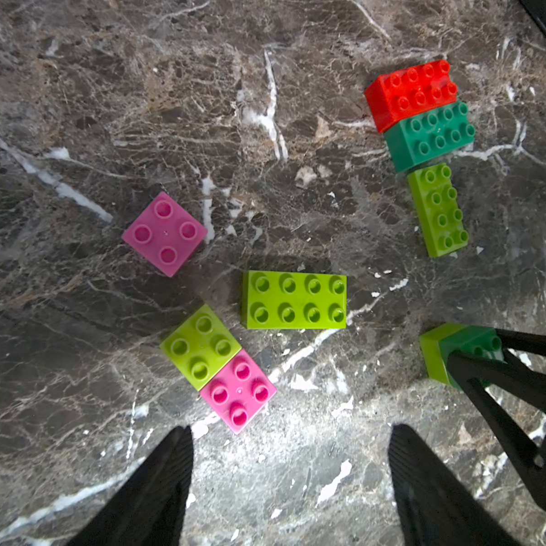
To withdraw sideways from the lime green lego brick at (434,194), should the gripper move to the left or to the right?
Answer:
left
What horizontal direction, left or right, takes the green toy block at (285,300) to the pink brick at (164,234) in this picture?
Answer:
left
Which vertical direction in the frame gets the lime green lego brick at (434,194) over to the green toy block at (285,300)?
Answer:
down
